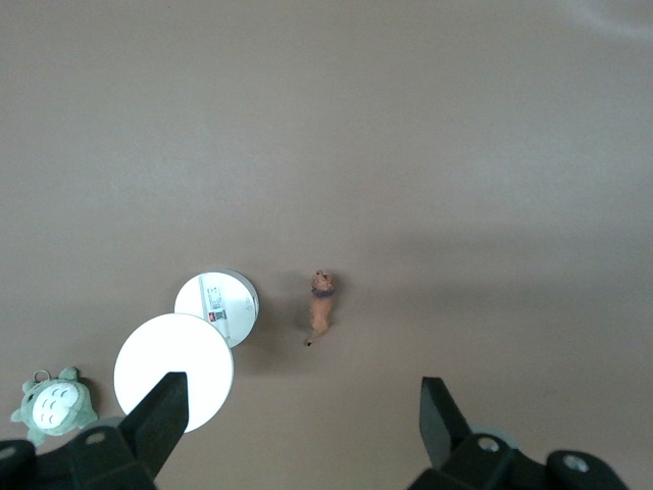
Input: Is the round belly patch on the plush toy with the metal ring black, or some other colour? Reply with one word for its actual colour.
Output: White
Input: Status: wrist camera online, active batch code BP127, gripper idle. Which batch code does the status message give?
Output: Batch code BP127
Input: If you stretched a string from the spot at (406, 298) straight to the small green-white plush located at (50, 405), how long would it be? (in cm) Number only.
Output: 54.2
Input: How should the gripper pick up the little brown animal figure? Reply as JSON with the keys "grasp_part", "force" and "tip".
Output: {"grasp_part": "middle of the body", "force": "gentle", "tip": "close the fingers across its narrow width and avoid pulling on the tail"}
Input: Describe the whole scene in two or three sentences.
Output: A robot gripper's two black fingers reach in from the bottom edge over a plain, greyish-beige surface. Two round white objects overlap left of centre, with a small brown animal figure to their right and a pale green and white plush toy at the lower left. The rest of the surface is empty.
